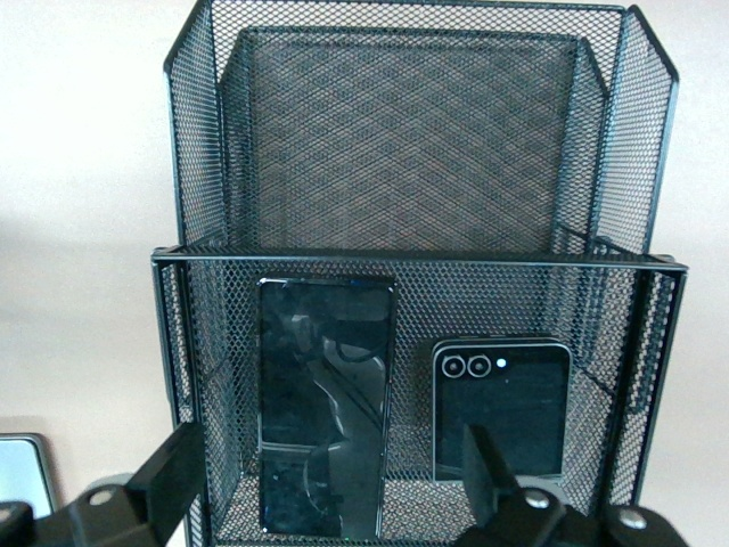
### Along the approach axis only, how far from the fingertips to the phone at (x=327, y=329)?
approx. 69 mm

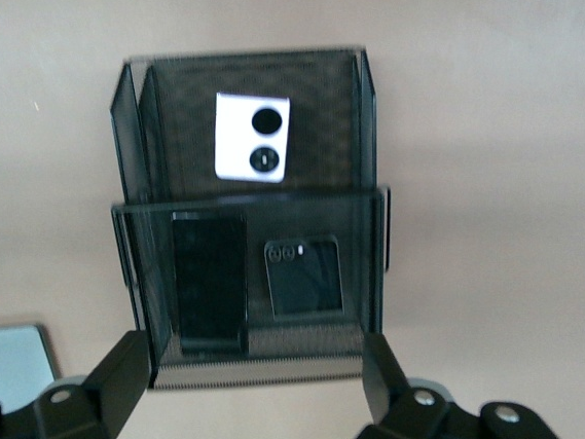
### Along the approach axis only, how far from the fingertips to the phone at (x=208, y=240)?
approx. 225 mm

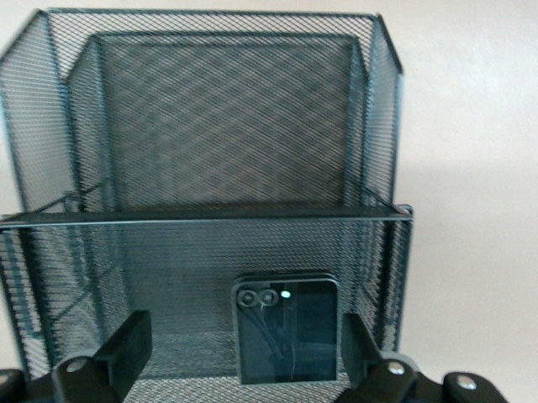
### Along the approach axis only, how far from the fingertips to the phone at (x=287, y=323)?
approx. 53 mm

